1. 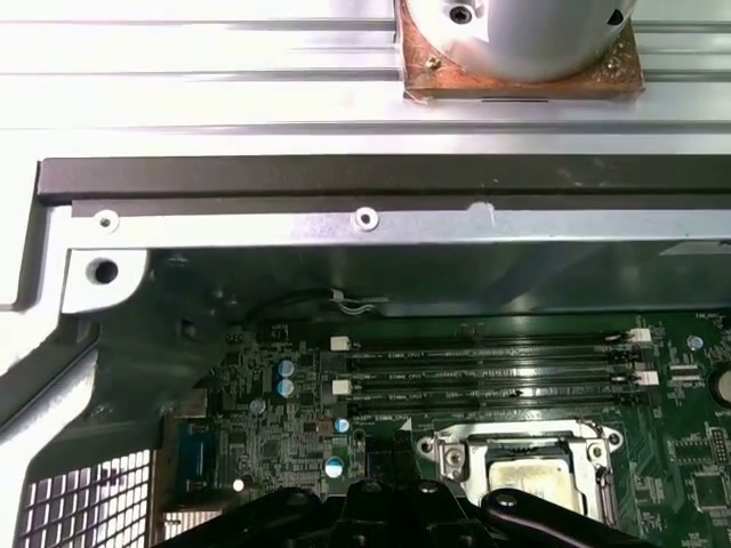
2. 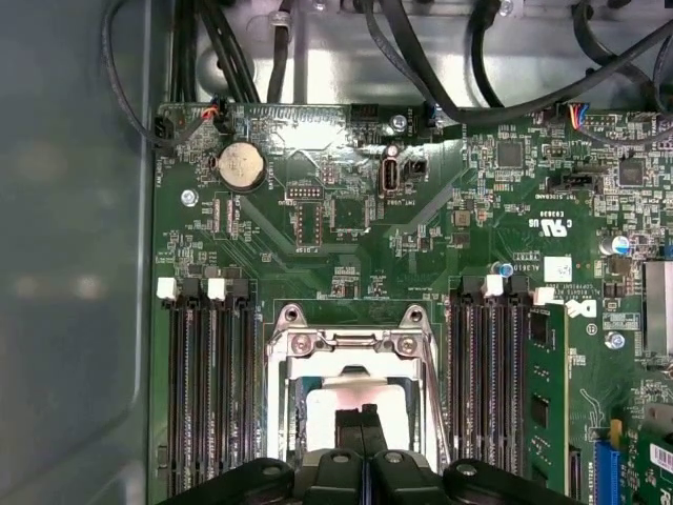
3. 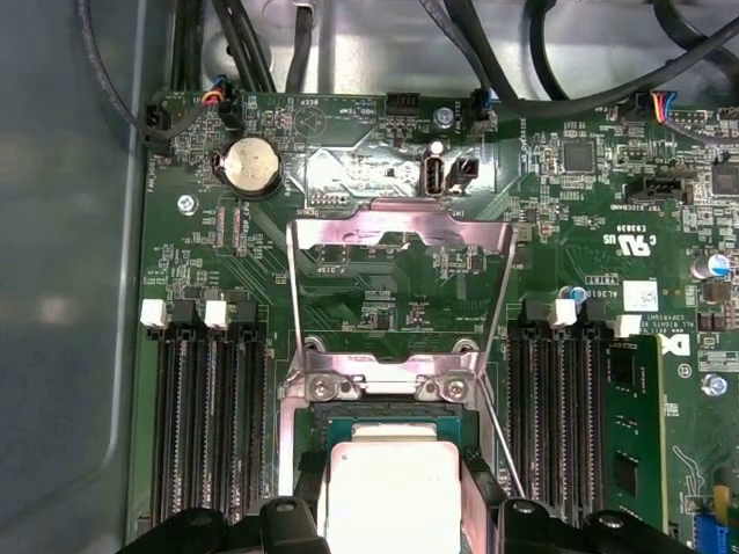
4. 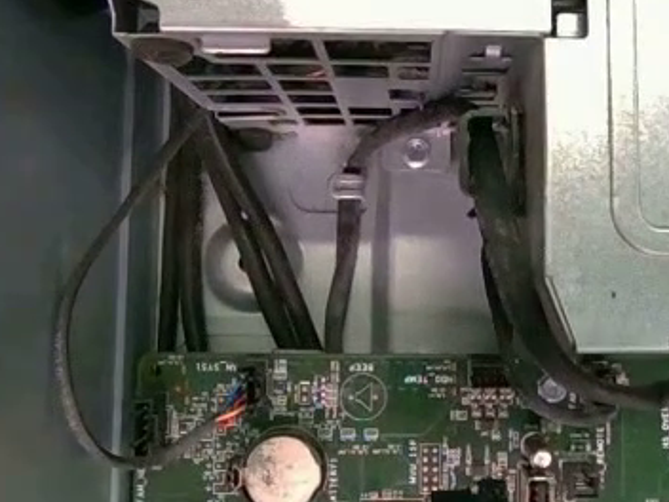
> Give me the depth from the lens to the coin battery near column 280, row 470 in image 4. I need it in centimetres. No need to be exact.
About 20 centimetres
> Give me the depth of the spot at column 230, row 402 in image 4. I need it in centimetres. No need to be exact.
About 19 centimetres
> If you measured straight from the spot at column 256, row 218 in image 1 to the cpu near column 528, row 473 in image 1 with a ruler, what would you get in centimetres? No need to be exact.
About 19 centimetres
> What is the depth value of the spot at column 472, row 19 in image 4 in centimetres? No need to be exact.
About 12 centimetres
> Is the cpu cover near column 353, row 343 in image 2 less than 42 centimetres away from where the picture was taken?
Yes
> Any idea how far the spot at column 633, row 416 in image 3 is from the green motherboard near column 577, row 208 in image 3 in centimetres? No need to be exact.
About 8 centimetres
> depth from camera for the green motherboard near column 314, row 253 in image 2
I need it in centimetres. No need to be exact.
About 19 centimetres
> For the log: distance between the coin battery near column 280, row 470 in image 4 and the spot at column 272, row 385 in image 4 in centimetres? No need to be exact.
About 2 centimetres
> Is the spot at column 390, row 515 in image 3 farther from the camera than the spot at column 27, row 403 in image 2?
Yes
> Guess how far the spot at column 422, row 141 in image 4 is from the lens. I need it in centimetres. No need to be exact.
About 21 centimetres
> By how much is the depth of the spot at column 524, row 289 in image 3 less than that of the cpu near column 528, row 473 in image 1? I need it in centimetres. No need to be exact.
4 centimetres
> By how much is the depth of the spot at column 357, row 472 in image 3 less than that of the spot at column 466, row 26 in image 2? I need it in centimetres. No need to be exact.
6 centimetres
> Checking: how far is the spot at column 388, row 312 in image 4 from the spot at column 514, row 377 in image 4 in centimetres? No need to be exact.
About 4 centimetres
